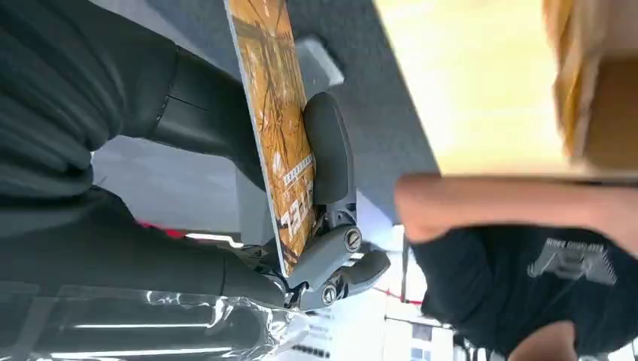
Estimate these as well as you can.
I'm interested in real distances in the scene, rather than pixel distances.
- Measure how far the spot at column 368, row 340 and the spot at column 614, row 112 are from each other. Tell me briefly.
- That's roughly 5.80 metres.
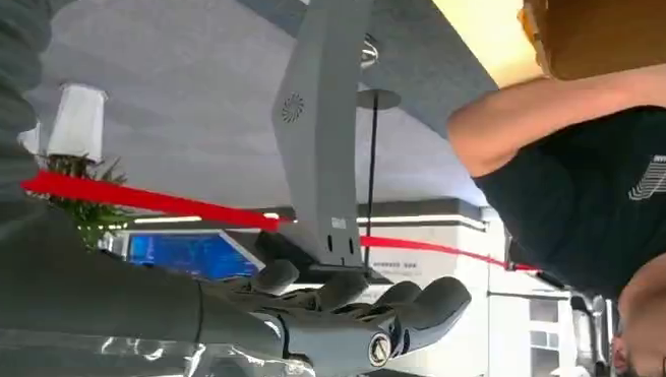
- Measure how far the spot at column 96, row 210 and the spot at column 412, row 84 are from each other. Tell me briefly.
- That's roughly 2.07 metres.
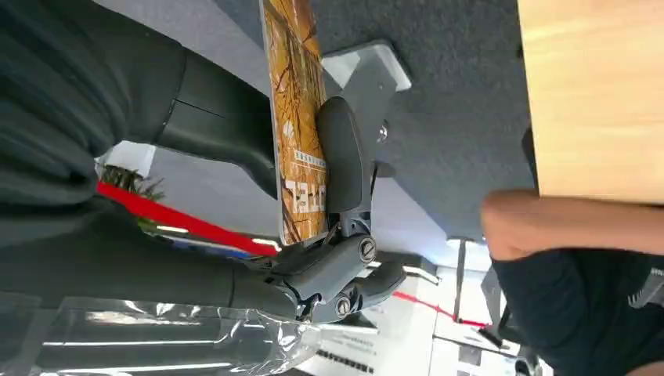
- Measure how far the spot at column 435, row 356 and the spot at column 429, row 294 are from each other. Tell me briefly.
- That's roughly 1.10 metres.
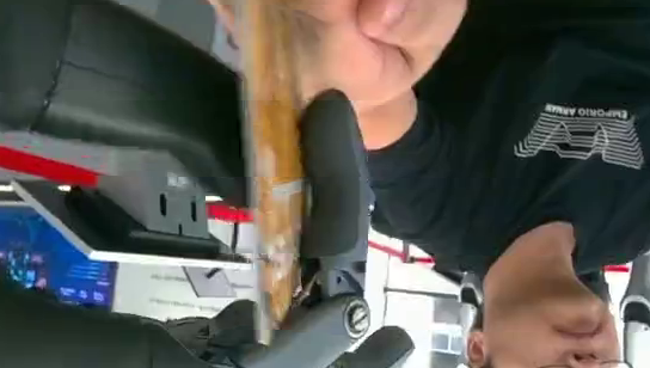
- Measure how far the spot at column 75, row 203 and the spot at column 596, row 62 are from each other. Tell me briefly.
- That's roughly 1.01 metres.
